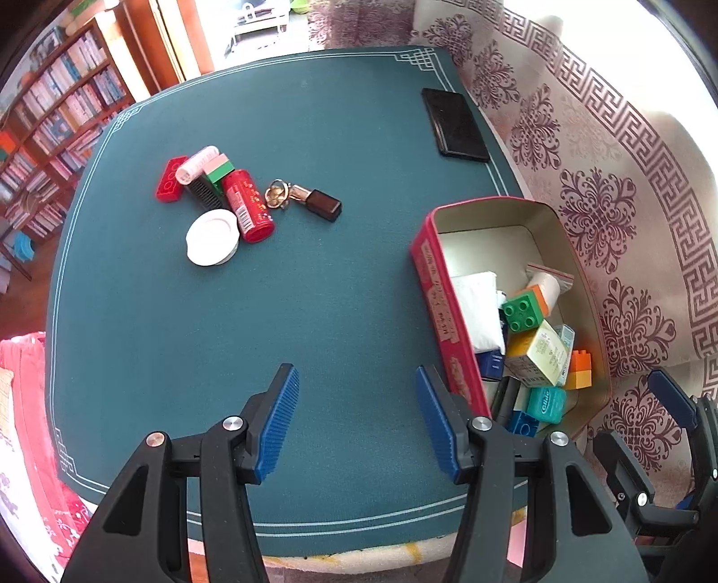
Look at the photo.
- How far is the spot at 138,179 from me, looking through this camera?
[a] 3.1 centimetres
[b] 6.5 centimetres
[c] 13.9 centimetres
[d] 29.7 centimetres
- d
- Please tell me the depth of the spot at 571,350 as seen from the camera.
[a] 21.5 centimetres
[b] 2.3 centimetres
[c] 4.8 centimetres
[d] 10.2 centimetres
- a
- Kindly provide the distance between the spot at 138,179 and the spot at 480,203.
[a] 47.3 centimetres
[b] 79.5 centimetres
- a
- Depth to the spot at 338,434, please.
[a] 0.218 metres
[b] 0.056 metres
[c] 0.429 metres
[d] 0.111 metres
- a
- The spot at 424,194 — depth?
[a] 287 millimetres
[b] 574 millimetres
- a
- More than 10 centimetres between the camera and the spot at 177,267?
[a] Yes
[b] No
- a
